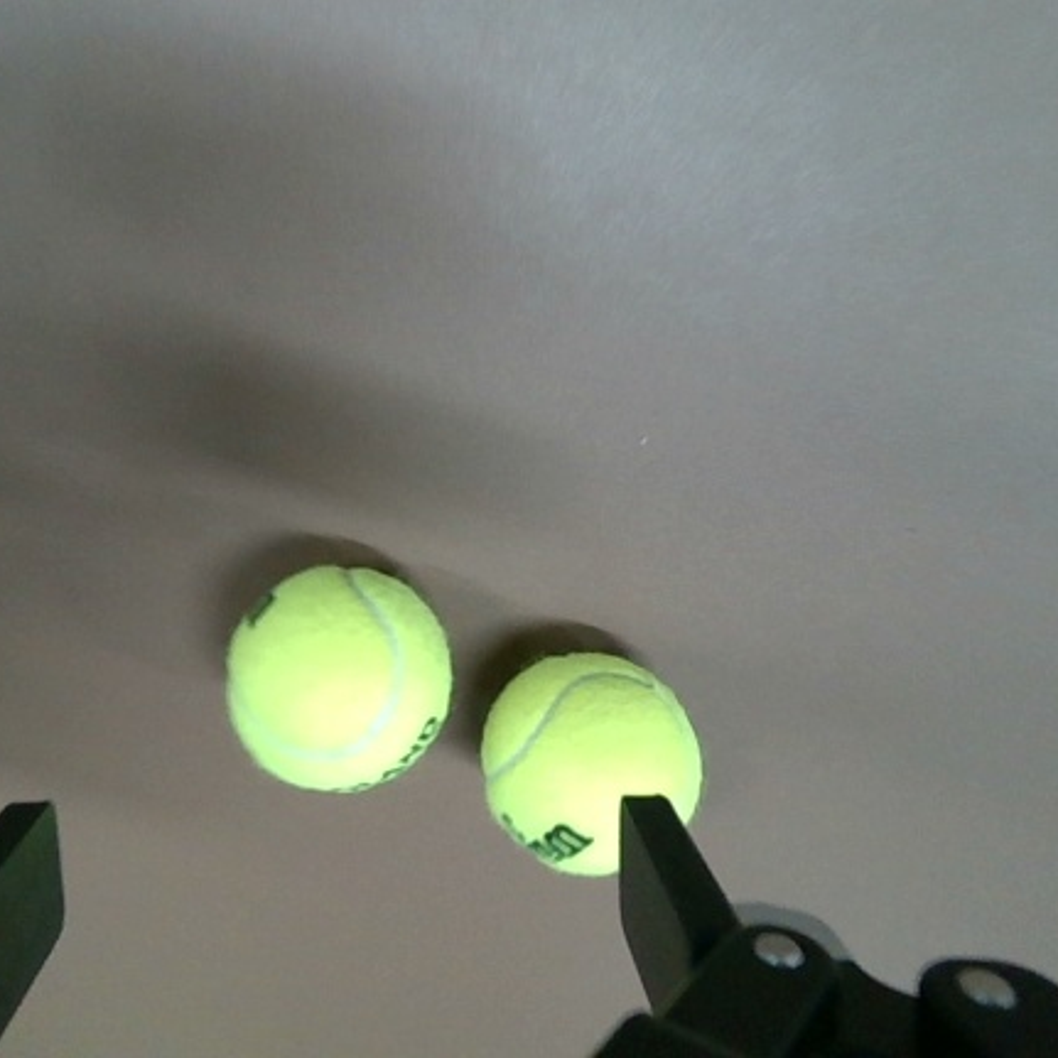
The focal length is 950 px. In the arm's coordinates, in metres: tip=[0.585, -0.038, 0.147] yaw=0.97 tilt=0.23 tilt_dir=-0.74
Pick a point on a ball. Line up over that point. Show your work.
Ball: pixel (339, 659)
Where the gripper would land: (377, 512)
Error right in the image ≈ -0.007 m
Error up in the image ≈ -0.020 m
Image right, in the arm's axes = (cos(yaw), sin(yaw)) = (cos(0.97), sin(0.97)) = (0.565, 0.825)
Image up, in the arm's axes = (-sin(yaw), cos(yaw)) = (-0.825, 0.565)
Move = error right · image right + error up · image up = -0.007 · (0.565, 0.825) + (-0.020) · (-0.825, 0.565) = (0.013, -0.017) m
New position = tip + move = (0.585, -0.038) + (0.013, -0.017) = (0.598, -0.055) m
Distance to move = √(0.013² + (-0.017)²) = 0.021 m
Lined up already (within 0.02 m)? 0.021 ≥ 0.02, so no
